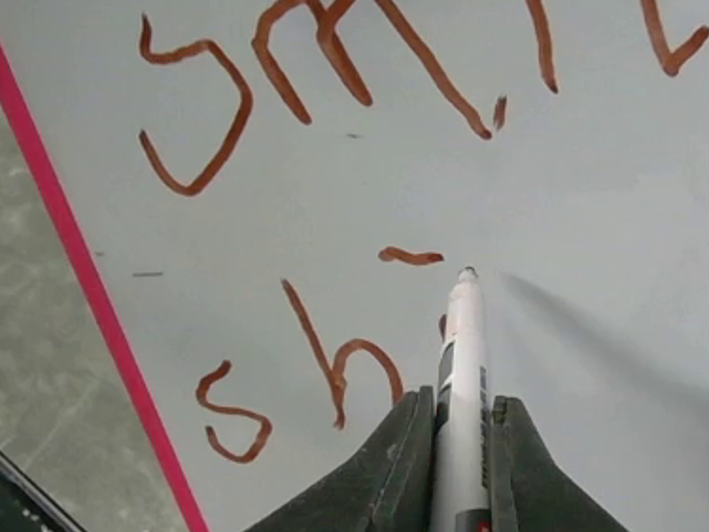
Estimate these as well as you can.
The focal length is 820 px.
Camera-to-spot at pixel (42, 430) range (millimeters)? Return JSON.
Answer: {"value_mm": 408}
distance camera the spot at pixel (205, 409)
Answer in millimeters. Return JSON.
Answer: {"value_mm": 251}
I need the actual distance from the spot at pixel (666, 373) to the spot at pixel (205, 409), not the on-screen one. Answer in millimeters. Return JSON.
Answer: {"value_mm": 134}
Give me the range from the camera to the spot at pixel (48, 313). Answer in millimeters. Return JSON.
Answer: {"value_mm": 429}
Depth reading at the spot at pixel (641, 152) (millimeters)? Return JSON.
Answer: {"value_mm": 181}
